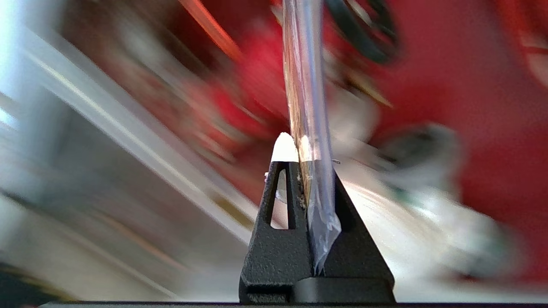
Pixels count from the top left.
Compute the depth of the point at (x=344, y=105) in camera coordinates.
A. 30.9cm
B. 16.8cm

A.

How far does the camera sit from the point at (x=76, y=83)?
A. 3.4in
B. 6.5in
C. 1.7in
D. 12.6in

D.

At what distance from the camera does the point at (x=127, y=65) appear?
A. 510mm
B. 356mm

B.

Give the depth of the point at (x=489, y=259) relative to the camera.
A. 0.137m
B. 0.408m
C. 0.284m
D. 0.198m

B.

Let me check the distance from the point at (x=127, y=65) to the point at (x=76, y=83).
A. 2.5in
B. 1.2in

A.

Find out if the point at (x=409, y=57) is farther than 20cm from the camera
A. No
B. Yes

B.

